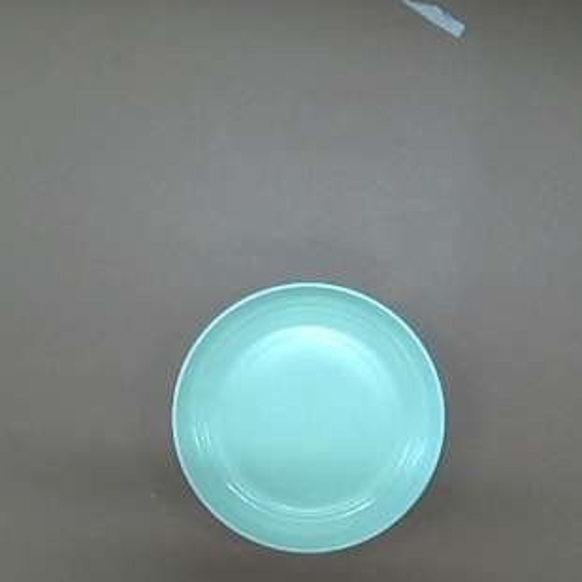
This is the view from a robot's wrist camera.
Edge to edge, how wide is the green plate?
Answer: The physical width of the green plate comes out to 20cm.
How far from the camera would you say the green plate is?
Answer: The camera is separated from the green plate by 55cm.
